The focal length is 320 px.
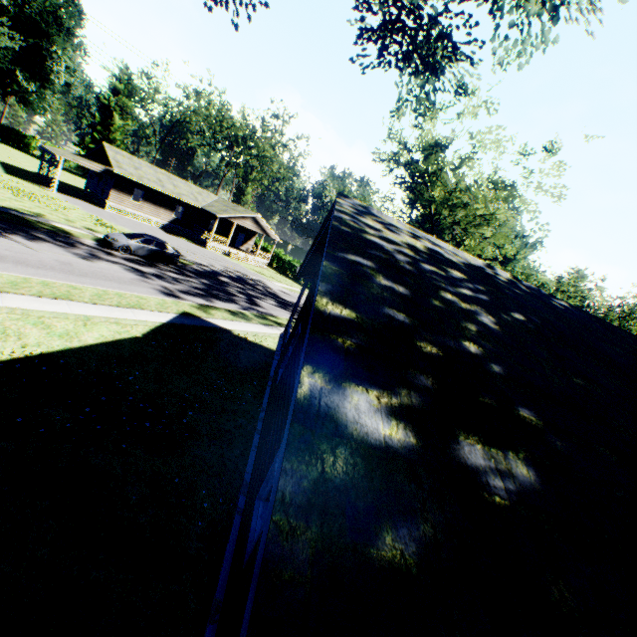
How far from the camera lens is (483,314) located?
3.52 metres

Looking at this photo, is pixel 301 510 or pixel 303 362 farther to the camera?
pixel 303 362

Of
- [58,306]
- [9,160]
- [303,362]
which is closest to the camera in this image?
[303,362]

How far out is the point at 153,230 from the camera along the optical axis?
36.8m

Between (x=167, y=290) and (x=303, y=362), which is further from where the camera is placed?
(x=167, y=290)

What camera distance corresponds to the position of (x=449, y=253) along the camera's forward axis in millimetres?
5496

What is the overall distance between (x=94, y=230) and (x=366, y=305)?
2920cm

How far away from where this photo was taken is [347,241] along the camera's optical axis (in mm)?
3594

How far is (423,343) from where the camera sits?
2.34 metres

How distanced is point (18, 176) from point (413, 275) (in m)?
44.8

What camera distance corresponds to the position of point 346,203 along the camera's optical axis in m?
5.26

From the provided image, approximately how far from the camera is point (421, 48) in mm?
19047

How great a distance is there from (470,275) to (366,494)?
4398 millimetres

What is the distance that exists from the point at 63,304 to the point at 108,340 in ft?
8.92

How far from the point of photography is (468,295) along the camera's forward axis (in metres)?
3.88

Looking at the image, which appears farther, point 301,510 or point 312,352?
point 312,352

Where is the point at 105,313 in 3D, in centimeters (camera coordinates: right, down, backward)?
(-835, -21, -1246)

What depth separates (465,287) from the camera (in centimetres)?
412

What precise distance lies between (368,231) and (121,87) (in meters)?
72.4

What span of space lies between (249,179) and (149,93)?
96.7 feet

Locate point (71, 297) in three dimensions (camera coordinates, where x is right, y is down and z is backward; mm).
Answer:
(-9701, -839, -12492)

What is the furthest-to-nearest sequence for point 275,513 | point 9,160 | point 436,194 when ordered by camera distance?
point 9,160
point 436,194
point 275,513

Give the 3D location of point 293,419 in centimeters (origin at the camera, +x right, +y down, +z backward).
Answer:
(-10, 41, -130)
